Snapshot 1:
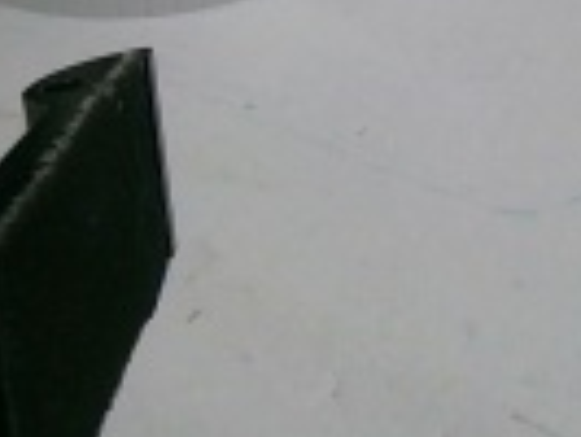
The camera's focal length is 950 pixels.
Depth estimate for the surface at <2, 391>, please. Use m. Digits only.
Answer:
0.078
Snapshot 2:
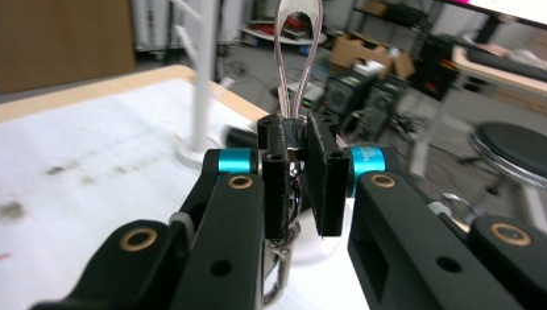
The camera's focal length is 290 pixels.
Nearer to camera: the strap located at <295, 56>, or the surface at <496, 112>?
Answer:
surface at <496, 112>
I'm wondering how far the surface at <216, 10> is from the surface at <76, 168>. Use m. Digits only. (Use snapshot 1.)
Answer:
0.271
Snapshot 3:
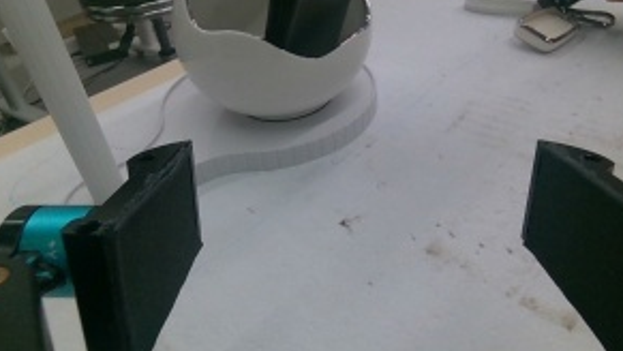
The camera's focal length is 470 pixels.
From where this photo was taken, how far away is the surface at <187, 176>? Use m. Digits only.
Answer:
0.096
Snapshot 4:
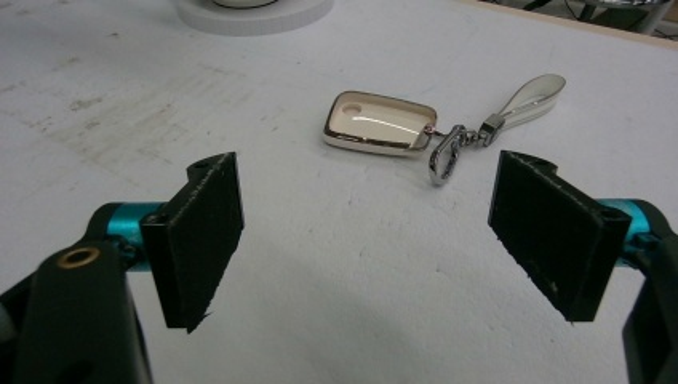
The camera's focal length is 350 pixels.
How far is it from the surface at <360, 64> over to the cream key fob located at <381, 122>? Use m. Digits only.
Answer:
0.096
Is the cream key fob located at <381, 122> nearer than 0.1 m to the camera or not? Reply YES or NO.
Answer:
NO
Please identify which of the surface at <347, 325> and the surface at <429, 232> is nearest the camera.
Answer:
surface at <347, 325>
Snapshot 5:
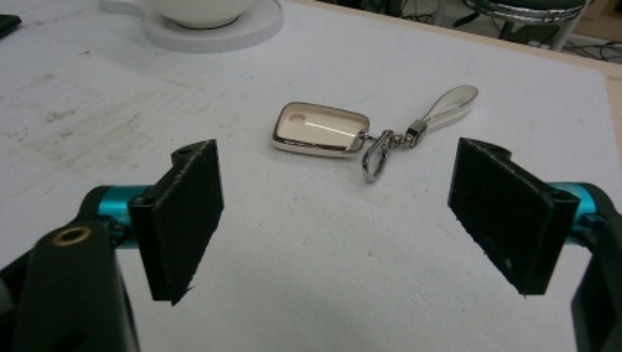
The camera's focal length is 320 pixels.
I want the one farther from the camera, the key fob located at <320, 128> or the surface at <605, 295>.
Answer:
key fob located at <320, 128>
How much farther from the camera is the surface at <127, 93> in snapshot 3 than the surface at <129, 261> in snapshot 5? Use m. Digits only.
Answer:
0.248
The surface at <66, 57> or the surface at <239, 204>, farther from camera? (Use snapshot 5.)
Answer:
surface at <66, 57>
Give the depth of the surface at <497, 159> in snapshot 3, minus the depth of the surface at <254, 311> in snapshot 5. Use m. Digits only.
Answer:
0.140
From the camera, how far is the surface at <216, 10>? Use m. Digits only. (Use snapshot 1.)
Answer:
0.352
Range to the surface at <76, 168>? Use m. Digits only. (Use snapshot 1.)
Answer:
0.090
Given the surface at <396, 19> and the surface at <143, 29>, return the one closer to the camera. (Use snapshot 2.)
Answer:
surface at <143, 29>
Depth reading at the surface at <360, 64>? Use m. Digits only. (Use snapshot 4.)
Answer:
0.291
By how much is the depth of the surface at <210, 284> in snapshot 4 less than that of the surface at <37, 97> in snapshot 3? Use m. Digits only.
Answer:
1.753
